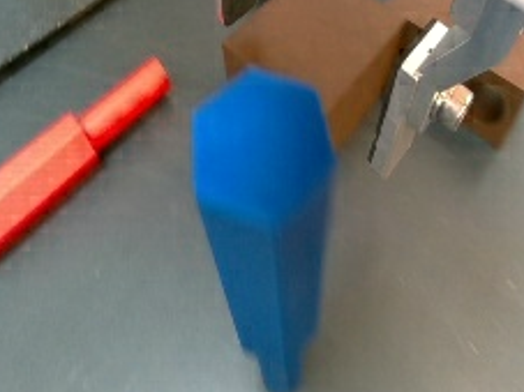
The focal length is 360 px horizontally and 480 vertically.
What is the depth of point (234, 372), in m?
0.132
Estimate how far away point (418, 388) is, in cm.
12.7
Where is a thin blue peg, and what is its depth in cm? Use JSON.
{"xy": [268, 217], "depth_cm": 4.8}
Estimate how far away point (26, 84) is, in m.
0.209
